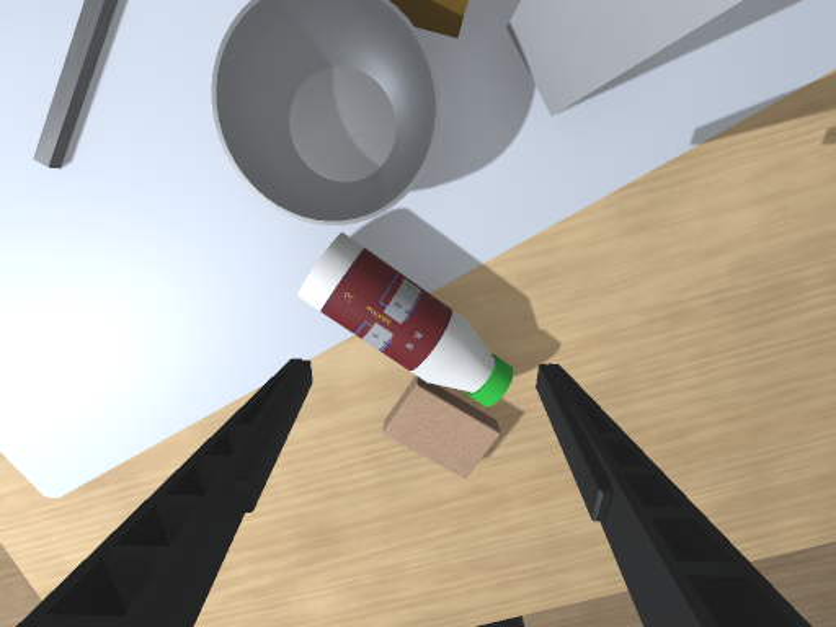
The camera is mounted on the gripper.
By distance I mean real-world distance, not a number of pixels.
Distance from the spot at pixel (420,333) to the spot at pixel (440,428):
8 cm
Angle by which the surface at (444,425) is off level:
0°
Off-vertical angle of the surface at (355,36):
34°
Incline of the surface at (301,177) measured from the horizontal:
48°
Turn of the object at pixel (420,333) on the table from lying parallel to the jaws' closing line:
35°
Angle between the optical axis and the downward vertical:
16°
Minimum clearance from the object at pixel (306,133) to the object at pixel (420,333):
1 cm
